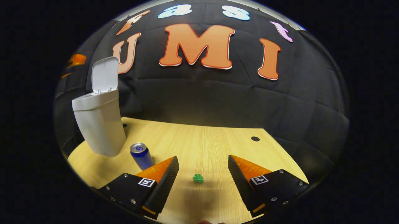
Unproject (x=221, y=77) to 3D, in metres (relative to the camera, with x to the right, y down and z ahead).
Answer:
(0.104, -0.199, 0.435)

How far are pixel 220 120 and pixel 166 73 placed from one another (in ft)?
1.37

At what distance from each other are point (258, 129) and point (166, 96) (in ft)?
1.98

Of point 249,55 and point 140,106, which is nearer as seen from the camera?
point 249,55

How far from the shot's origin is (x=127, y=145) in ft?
1.17

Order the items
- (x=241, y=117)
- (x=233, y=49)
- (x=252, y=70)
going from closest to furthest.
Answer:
(x=233, y=49) < (x=252, y=70) < (x=241, y=117)

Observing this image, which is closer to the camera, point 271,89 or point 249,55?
point 249,55

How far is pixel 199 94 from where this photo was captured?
49.1 centimetres

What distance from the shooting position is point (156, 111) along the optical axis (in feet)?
1.85

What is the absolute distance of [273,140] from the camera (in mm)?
451

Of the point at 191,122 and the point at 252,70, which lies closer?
the point at 252,70

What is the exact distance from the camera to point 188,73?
0.44m

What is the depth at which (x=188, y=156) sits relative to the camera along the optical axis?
353 mm

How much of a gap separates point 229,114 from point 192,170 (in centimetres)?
38.5

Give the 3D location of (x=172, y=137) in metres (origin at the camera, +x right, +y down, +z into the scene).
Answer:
(-0.136, 0.128, 0.468)

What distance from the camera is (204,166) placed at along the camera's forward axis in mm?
307

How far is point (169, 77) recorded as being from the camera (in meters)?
0.45

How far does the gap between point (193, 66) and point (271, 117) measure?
1.898 ft

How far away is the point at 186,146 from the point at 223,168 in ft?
0.63

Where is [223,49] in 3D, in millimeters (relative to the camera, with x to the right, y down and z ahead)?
(108, -339, 356)

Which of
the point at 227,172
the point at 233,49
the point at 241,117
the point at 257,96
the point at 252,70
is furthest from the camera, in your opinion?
the point at 241,117

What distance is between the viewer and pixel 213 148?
409mm

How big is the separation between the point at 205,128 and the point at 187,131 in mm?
108
